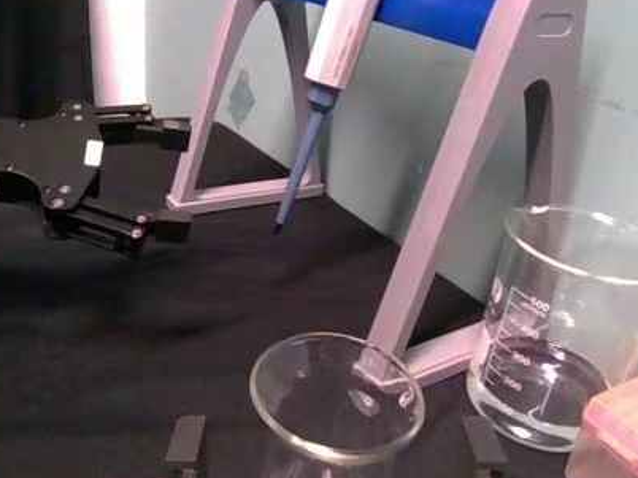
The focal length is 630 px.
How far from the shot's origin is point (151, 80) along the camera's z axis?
1.04m

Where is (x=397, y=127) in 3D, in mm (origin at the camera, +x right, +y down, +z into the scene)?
(70, -100, 561)

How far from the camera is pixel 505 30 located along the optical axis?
313mm

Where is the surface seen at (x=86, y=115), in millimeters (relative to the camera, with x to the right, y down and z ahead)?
(-137, -73, 365)

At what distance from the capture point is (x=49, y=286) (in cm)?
44.3

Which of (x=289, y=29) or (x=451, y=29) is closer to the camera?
(x=451, y=29)

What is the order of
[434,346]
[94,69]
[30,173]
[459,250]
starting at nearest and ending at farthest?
[30,173] < [434,346] < [459,250] < [94,69]

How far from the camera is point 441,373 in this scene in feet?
1.33

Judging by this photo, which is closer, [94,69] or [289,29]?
[289,29]

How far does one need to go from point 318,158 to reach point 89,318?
1.033 ft

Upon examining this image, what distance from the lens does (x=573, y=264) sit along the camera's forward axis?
1.270 ft

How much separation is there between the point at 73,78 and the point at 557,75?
867 millimetres

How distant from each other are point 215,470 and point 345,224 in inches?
12.71

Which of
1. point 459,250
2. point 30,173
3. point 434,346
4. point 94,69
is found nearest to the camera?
point 30,173

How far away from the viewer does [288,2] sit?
552mm

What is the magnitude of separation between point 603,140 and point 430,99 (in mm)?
159

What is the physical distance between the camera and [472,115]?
32.7cm

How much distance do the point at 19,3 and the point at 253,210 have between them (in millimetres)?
599

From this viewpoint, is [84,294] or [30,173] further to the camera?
[84,294]

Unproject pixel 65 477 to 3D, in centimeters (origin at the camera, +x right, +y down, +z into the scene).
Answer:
(-12.4, 11.7, 30.3)

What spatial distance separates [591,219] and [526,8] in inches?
5.61

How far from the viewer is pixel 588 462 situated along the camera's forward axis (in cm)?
33.2

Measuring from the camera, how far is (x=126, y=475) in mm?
309
